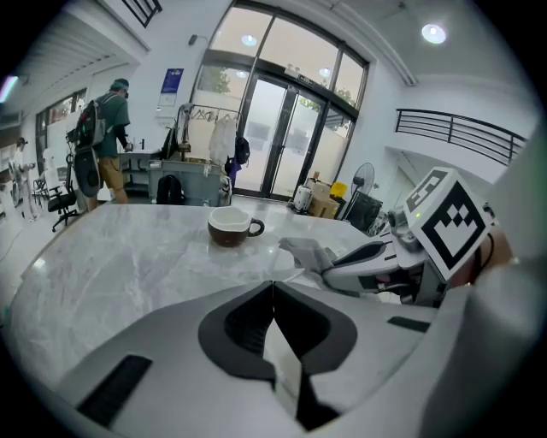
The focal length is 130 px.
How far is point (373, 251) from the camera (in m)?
0.151
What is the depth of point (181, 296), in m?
0.162
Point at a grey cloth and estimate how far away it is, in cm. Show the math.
Pixel: (316, 259)
Endpoints: (301, 266), (311, 239)
Size in pixels = √((311 - 301)² + (266 - 239)²) = 29 px
Physical size ≈ 4.3 cm
Depth = focal length · physical size / size in pixels = 130 · 4.3 / 29 = 19.3 cm
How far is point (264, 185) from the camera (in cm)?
274.3
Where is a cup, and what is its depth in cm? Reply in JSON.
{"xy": [228, 224], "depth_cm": 26.3}
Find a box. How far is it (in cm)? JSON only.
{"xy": [326, 209], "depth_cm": 246.9}
